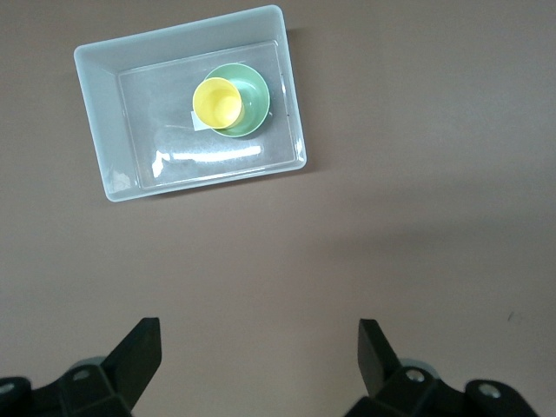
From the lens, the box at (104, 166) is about 20.9 inches away.
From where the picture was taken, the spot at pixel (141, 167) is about 24.4 inches away.
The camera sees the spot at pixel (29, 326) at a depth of 26.0 inches.
